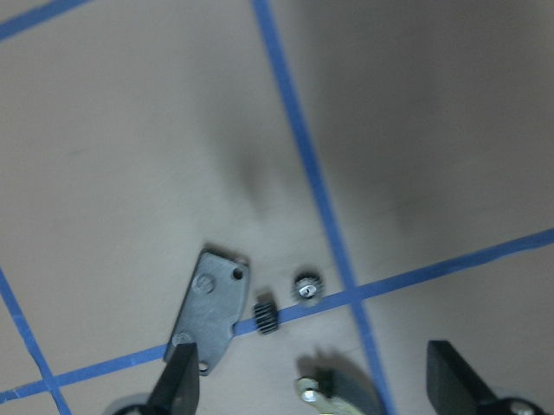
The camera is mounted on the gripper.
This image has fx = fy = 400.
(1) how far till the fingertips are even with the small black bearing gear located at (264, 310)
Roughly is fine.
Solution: ~11 centimeters
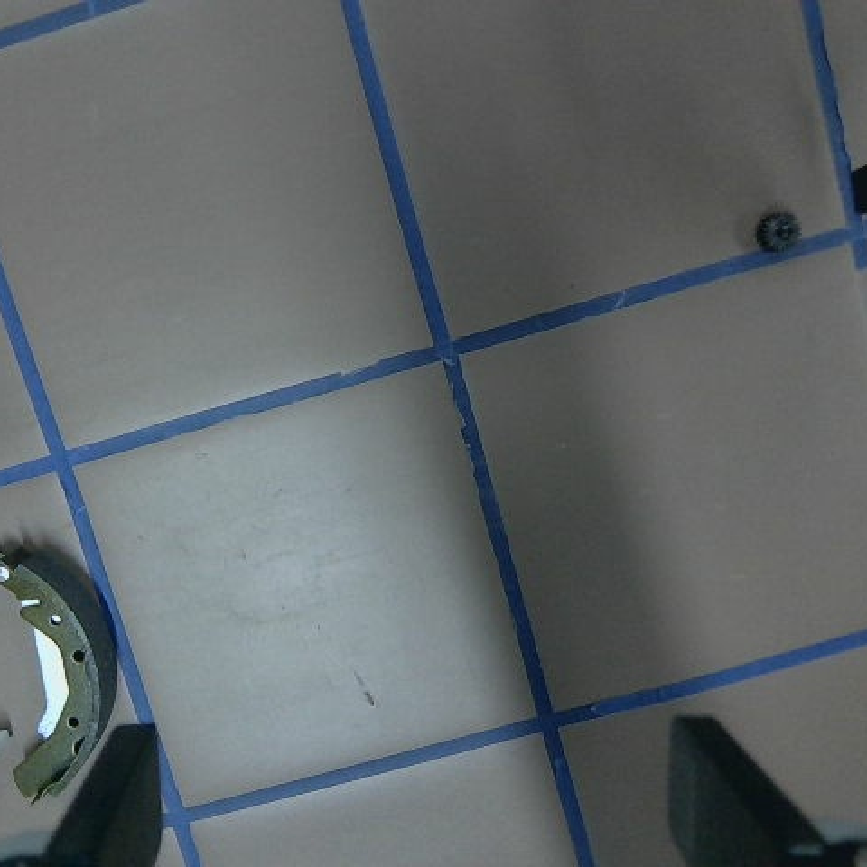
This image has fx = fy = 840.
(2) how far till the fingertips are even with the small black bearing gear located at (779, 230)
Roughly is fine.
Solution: ~33 centimeters
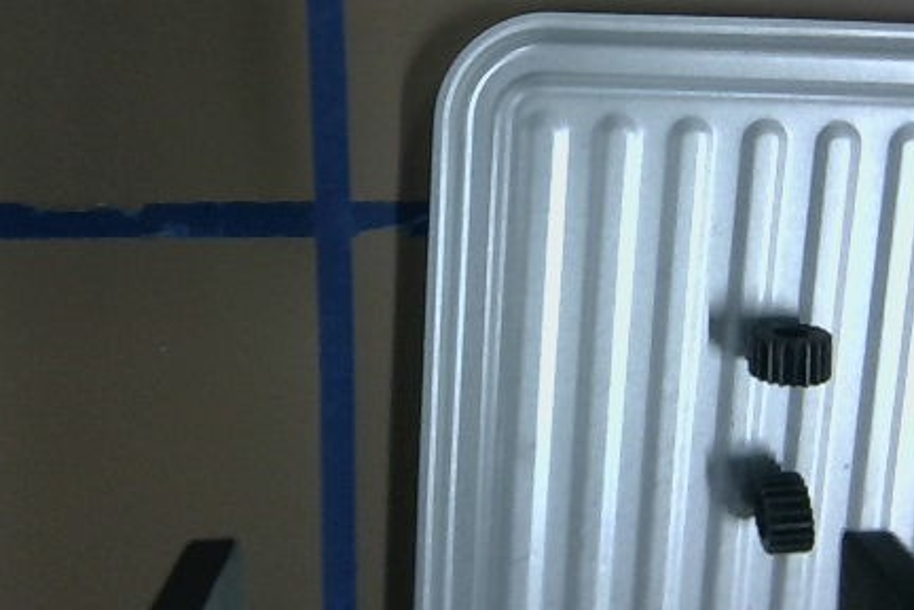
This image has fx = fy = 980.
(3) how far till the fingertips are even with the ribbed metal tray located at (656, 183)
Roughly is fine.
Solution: ~12 centimeters
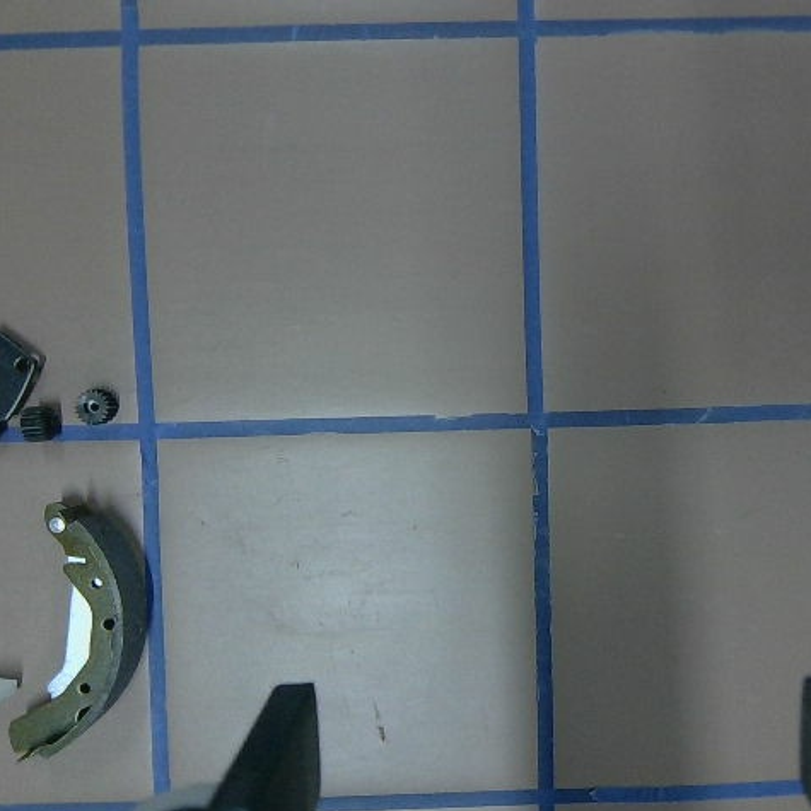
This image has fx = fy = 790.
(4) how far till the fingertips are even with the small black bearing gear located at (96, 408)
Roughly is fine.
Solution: ~32 centimeters
